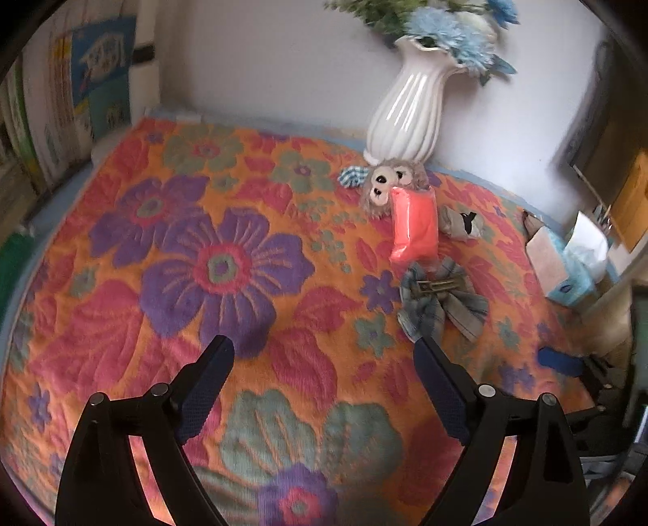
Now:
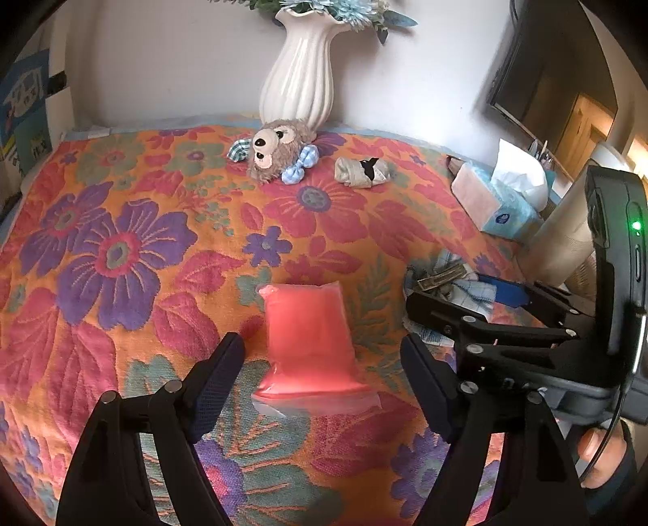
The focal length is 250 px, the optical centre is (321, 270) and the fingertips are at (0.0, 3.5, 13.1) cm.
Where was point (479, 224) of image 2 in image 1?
[545, 290]
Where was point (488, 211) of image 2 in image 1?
[556, 280]
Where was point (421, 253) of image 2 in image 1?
[500, 315]
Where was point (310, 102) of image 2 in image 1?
[421, 140]
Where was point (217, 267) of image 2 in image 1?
[336, 306]
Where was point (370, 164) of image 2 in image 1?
[469, 218]
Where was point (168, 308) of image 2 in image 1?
[286, 342]
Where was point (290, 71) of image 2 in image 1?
[406, 103]
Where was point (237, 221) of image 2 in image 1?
[353, 258]
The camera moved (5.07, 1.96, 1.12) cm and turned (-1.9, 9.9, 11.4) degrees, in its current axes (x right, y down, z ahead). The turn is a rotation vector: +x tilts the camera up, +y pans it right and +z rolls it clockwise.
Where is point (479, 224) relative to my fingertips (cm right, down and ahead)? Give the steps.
Match in image 1: (545, 290)
Lens distortion: noticeable, but triangulation still works here
With the camera's turn undone = (545, 290) rotated by (1.9, -9.9, -11.4) degrees = (476, 245)
Shift in y = 245 - 224 = 21 px
Pixels from centre = 245 - 270 = -25 px
Depth = (focal length · move down - pixels from centre · move ahead) / shift = (250 · 1.96 - (-25) · 1.12) / 21 = (490 - (-28)) / 21 = 518 / 21 = 24.7 cm
Right of the camera ≈ 18.7 cm
Down from the camera ≈ -5.5 cm
Offset = (right, down, depth) - fingertips = (18.7, -5.5, 24.7) - (0.0, 3.5, 13.1) = (18.7, -9.0, 11.6) cm
Would closing now pinch that exact spot? no
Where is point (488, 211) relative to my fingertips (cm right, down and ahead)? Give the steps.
Match in image 1: (556, 280)
Lens distortion: noticeable, but triangulation still works here
With the camera's turn undone = (556, 280) rotated by (1.9, -9.9, -11.4) degrees = (483, 234)
Shift in y = 234 - 211 = 23 px
Pixels from centre = 234 - 270 = -36 px
Depth = (focal length · move down - pixels from centre · move ahead) / shift = (250 · 1.96 - (-36) · 1.12) / 23 = (490 - (-40.32)) / 23 = 530.32 / 23 = 23.1 cm
Right of the camera ≈ 19.0 cm
Down from the camera ≈ -6.7 cm
Offset = (right, down, depth) - fingertips = (19.0, -6.7, 23.1) - (0.0, 3.5, 13.1) = (19.0, -10.2, 10.0) cm
Would closing now pinch that exact spot? no
